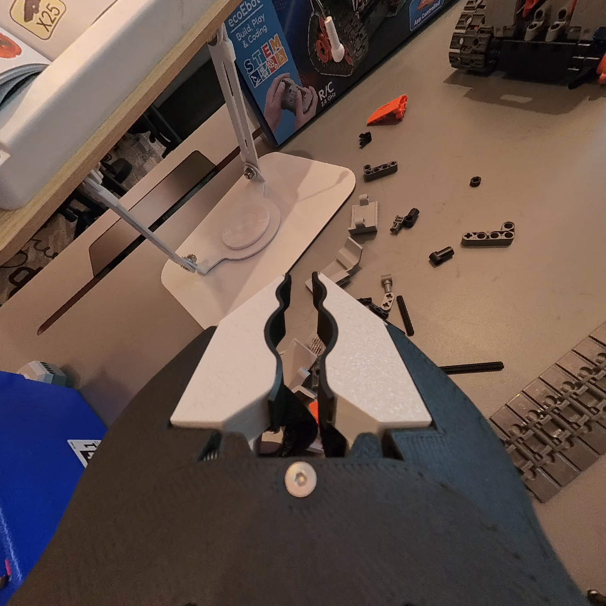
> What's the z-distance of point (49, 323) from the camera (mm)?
384 millimetres
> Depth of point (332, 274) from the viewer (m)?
0.227 metres
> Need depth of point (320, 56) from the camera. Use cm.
29.7 centimetres
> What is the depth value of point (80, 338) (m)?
0.338 metres
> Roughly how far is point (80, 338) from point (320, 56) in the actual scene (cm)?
46.3 centimetres
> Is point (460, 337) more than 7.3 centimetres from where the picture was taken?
yes
